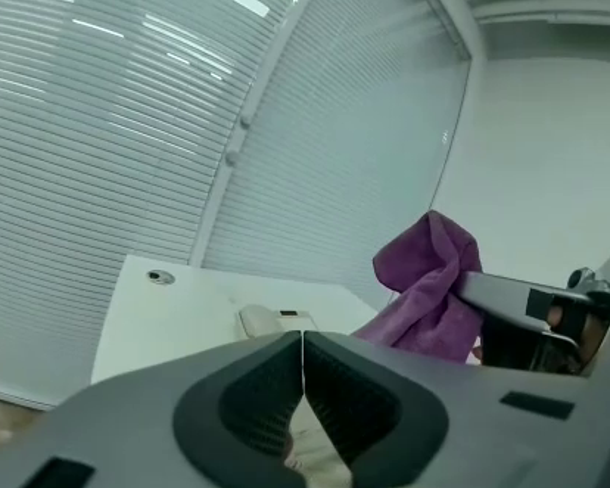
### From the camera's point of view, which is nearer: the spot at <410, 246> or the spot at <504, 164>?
spot at <410, 246>

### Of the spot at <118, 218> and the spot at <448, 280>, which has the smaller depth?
spot at <448, 280>

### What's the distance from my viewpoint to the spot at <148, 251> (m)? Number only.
0.534

